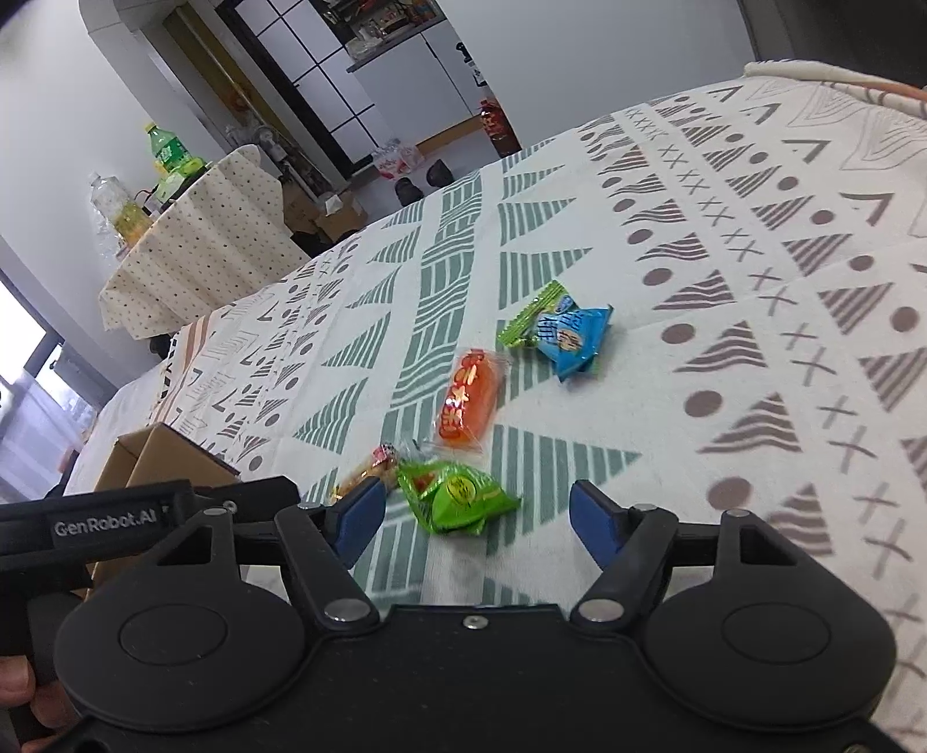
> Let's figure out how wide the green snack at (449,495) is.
2.9 centimetres
